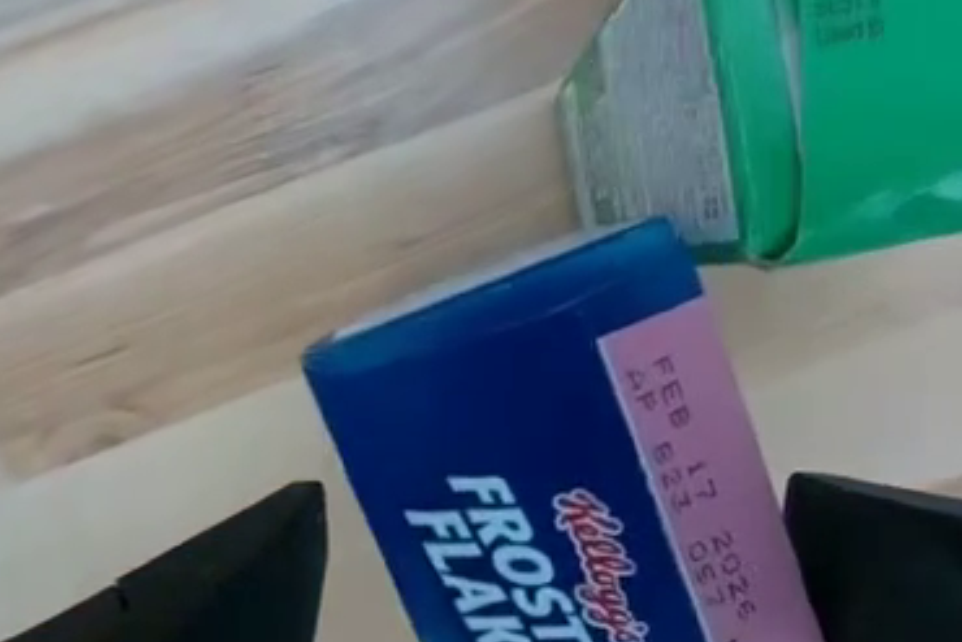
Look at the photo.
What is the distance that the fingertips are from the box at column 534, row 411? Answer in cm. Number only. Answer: 2.9
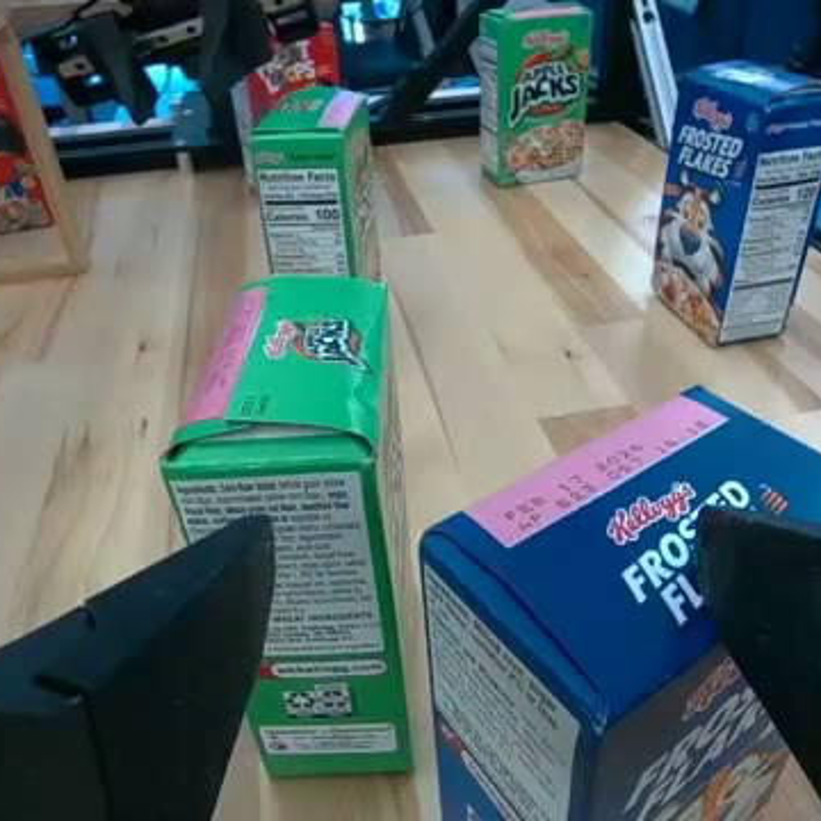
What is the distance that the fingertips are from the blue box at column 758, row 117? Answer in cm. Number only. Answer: 29.8
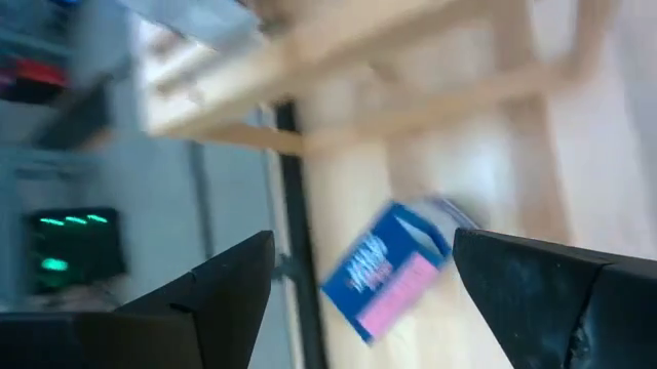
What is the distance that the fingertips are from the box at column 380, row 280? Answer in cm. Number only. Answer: 7.2
